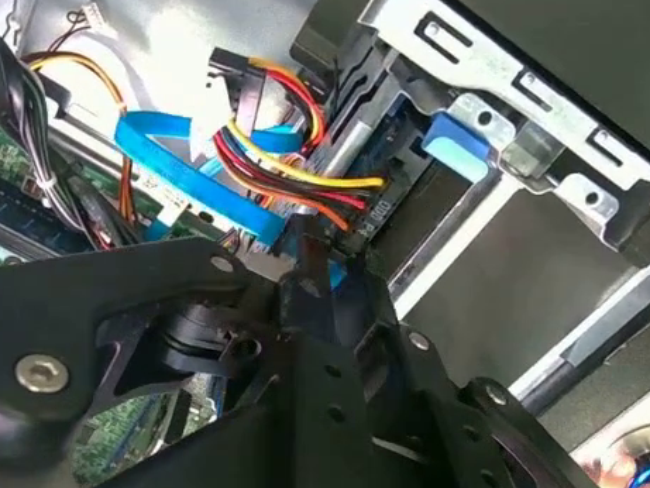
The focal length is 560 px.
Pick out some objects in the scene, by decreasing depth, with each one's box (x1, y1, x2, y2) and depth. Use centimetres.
white cable connector: [80, 1, 118, 39], 26.4 cm
white cable connector: [190, 75, 234, 161], 15.4 cm

